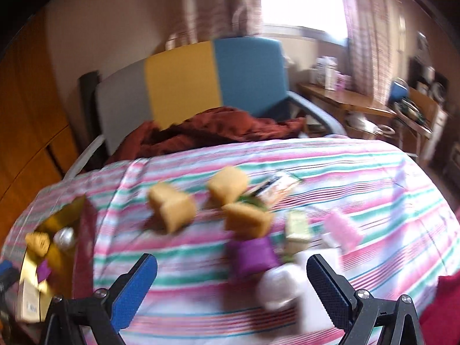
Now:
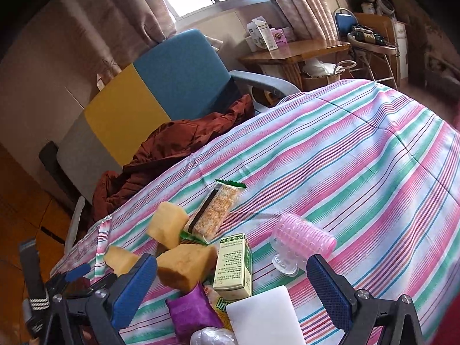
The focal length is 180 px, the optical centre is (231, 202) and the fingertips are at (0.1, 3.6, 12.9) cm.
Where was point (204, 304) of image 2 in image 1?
[271, 251]
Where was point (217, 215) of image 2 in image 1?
[278, 194]
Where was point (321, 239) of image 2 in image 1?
[354, 234]
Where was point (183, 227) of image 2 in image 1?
[243, 193]
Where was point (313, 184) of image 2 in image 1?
[348, 201]
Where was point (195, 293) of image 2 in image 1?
[262, 241]
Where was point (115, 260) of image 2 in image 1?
[165, 195]
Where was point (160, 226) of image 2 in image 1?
[227, 183]
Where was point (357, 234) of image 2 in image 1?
[372, 241]
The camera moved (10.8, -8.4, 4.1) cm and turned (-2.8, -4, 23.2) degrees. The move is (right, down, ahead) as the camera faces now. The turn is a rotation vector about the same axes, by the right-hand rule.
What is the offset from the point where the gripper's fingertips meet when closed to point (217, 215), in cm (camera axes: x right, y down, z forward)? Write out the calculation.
Same point in image 1: (278, 194)
Lens distortion: small
Without the rotation = (278, 194) rotated by (2.8, 4, -23.2) degrees = (283, 164)
Parallax in x = 283 − 217 = 66 px
Pixels from centre = 283 − 231 = 52 px
Depth = (focal length × move right − pixels from centre × move ahead) ÷ parallax = (180 × 10.8 − 52 × 4.1) ÷ 66 = (1944 − 213.2) ÷ 66 = 1730.8 ÷ 66 = 26.2 cm
Right of the camera = (x − centre x) × depth ÷ focal length = (217 − 231) × 26.2 ÷ 180 = -2.0 cm
Down from the camera = (y − centre y) × depth ÷ focal length = (215 − 202) × 26.2 ÷ 180 = 1.9 cm
Offset = (right, down, depth) − fingertips = (-2.0, 1.9, 26.2) − (0.1, 3.6, 12.9) = (-2.1, -1.7, 13.3) cm
If I closed now, would that point be between the fingertips? no
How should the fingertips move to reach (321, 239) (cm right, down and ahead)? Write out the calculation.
Same point in image 1: (354, 234)
Lens distortion: too large to triangulate
Depth ≈ 15.9 cm
Right of the camera ≈ 8.8 cm
Down from the camera ≈ 3.7 cm
Offset = (right, down, depth) − fingertips = (8.8, 3.7, 15.9) − (0.1, 3.6, 12.9) = (8.7, 0.1, 3.0) cm
If I closed now, would that point be between the fingertips? no
